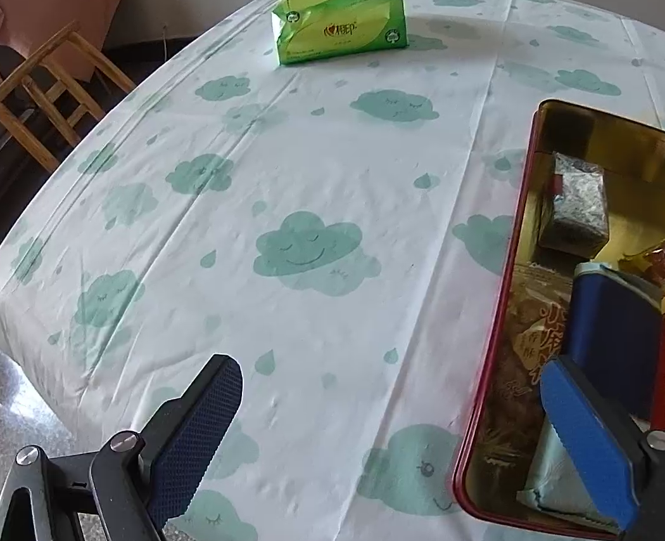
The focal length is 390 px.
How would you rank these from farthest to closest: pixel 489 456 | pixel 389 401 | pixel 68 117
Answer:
1. pixel 68 117
2. pixel 389 401
3. pixel 489 456

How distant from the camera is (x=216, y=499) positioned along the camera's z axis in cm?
16.8

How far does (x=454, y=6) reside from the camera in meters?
0.399

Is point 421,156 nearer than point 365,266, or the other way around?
point 365,266

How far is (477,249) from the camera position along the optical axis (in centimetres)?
21.4

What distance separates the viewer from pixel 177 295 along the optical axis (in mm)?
237

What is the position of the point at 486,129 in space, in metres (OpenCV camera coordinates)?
(0.114, -0.107, 0.264)

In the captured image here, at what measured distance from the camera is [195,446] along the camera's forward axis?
0.085m

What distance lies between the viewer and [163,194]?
0.291 meters

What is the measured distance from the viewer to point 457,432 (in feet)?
0.544

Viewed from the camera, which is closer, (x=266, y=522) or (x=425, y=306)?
(x=266, y=522)

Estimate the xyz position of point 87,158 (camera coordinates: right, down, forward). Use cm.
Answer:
(-27.4, -11.5, 35.5)

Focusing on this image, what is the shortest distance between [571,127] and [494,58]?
15.8 centimetres

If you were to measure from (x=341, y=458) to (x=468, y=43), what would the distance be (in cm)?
39.1

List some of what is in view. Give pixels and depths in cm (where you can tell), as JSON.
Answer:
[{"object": "green tissue pack", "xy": [341, 19], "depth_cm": 32.2}, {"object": "wooden chair", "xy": [52, 85]}, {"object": "gold tin tray", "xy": [648, 136], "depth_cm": 18.1}, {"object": "cloud-print tablecloth", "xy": [299, 174], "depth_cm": 27.1}]

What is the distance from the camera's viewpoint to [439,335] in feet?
0.632

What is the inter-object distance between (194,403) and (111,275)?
0.216m

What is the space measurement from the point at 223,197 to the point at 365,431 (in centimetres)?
18.8
